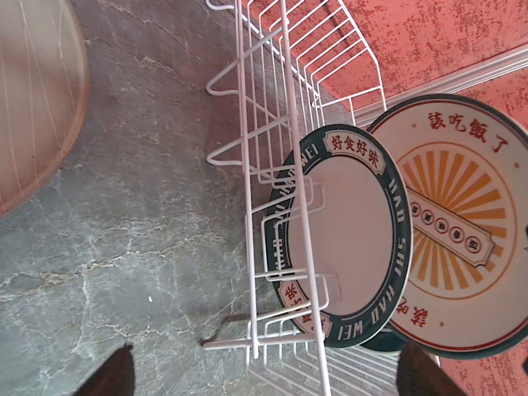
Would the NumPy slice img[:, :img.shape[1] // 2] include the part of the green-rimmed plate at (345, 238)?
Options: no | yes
no
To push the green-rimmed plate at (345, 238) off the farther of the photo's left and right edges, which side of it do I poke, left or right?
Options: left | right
right
